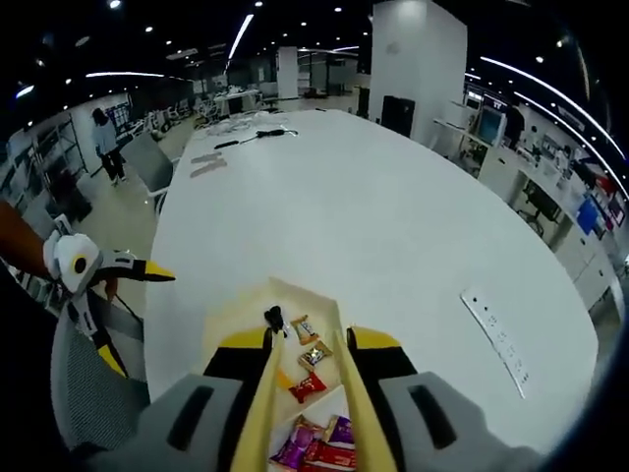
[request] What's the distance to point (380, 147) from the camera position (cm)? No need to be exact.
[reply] 82
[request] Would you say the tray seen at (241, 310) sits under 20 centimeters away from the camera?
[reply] no
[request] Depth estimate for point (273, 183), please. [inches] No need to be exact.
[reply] 23
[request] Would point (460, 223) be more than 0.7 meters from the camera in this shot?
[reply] no
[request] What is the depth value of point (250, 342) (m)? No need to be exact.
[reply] 0.08
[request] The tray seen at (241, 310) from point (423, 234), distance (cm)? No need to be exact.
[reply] 41
